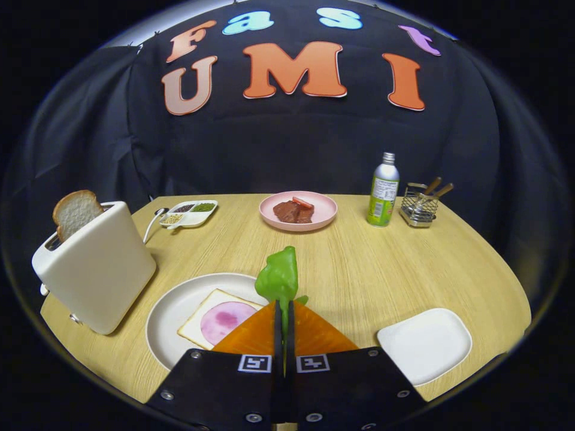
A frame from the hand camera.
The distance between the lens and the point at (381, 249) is 38.1 centimeters.
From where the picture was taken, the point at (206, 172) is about 84.2 centimeters away.
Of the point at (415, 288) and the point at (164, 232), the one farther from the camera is the point at (164, 232).
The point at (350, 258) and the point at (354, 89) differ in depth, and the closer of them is the point at (350, 258).
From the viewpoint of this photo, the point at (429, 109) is 48.1 centimeters away.
